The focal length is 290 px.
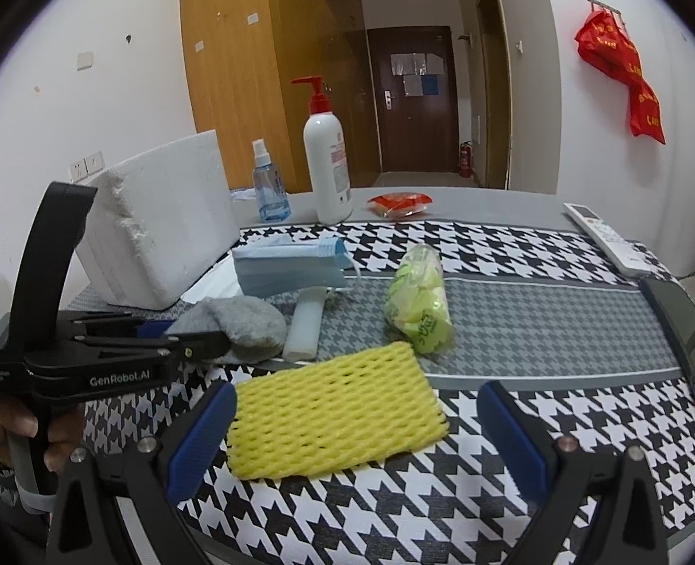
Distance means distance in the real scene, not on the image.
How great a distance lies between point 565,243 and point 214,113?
1686 millimetres

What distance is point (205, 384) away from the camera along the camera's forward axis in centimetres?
17.8

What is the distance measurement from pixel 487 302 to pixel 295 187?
1411mm

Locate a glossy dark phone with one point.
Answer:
(691, 337)

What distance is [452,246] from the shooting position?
0.289 meters

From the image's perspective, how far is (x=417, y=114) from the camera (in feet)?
10.284

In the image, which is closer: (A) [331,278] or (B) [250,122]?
(A) [331,278]

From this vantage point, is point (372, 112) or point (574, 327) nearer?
point (574, 327)

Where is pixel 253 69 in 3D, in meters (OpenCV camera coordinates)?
(-0.476, -1.079, 1.109)

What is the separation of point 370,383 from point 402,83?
12.590 feet

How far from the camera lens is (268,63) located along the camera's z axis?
3.545 ft

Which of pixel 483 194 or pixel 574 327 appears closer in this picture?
pixel 574 327

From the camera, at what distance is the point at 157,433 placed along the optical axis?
5.57 inches

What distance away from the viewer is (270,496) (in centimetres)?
11.1

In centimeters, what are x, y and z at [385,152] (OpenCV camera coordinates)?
(48.4, -172.0, 354.2)

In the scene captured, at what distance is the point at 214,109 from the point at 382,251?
61.26 inches

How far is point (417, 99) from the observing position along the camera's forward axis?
3.023 m

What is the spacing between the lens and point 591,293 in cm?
19.6
